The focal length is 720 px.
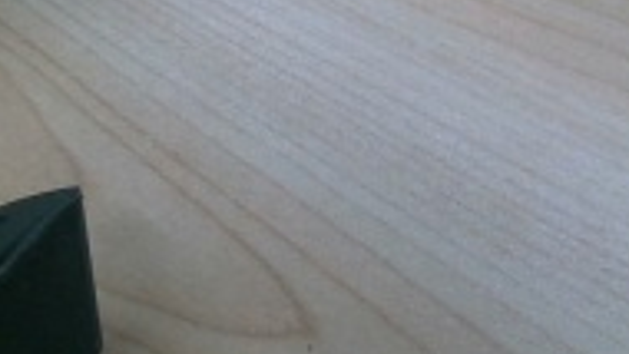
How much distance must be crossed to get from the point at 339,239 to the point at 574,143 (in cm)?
4.2

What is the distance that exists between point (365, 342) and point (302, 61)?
0.050 m

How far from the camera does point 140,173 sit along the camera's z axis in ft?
0.394

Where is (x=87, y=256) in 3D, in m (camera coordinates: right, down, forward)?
(-0.026, 0.009, 0.086)

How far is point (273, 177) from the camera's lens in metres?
0.117

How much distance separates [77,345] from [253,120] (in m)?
0.050

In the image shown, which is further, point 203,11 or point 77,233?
point 203,11

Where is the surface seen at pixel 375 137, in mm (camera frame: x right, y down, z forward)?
(10, -7, 119)

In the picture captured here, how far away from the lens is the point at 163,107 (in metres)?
0.124

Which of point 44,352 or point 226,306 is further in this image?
point 226,306

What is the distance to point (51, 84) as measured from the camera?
0.423 ft

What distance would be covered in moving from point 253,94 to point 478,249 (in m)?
0.046

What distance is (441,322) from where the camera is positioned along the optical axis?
4.19 inches

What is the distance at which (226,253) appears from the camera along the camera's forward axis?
0.373 feet

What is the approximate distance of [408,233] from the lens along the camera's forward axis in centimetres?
11.3

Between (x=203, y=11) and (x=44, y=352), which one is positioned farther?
(x=203, y=11)

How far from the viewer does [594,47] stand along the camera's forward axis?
0.125 m

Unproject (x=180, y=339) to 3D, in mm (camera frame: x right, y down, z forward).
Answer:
(-19, 24, 109)

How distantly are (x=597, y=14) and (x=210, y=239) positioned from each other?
7.9 centimetres

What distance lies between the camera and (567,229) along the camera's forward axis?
0.364 feet
